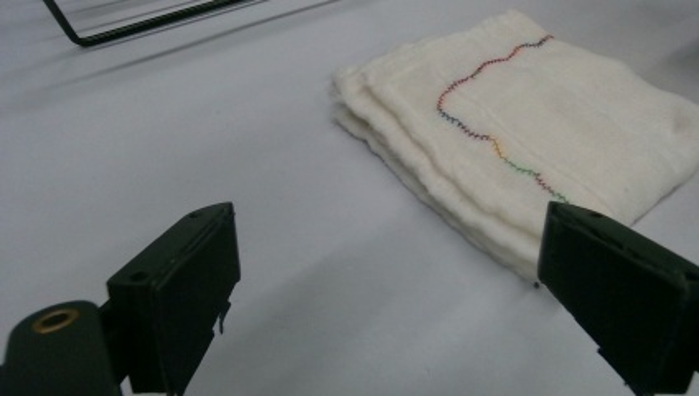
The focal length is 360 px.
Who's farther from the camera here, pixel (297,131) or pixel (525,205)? Pixel (297,131)
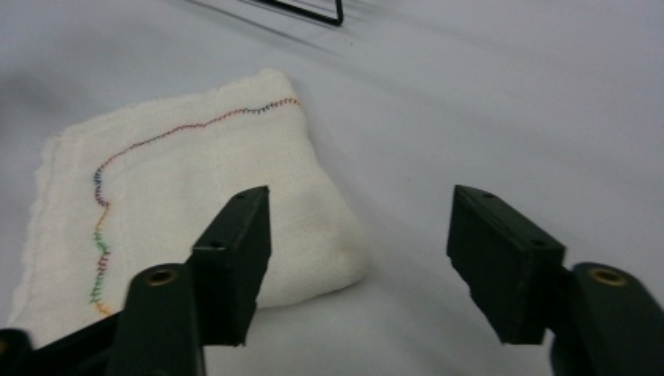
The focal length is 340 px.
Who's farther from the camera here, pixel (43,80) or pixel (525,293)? Pixel (43,80)
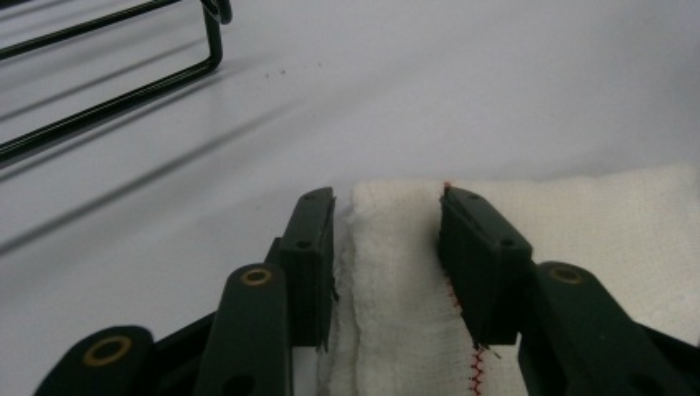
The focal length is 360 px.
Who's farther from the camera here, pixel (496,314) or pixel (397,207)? Pixel (397,207)
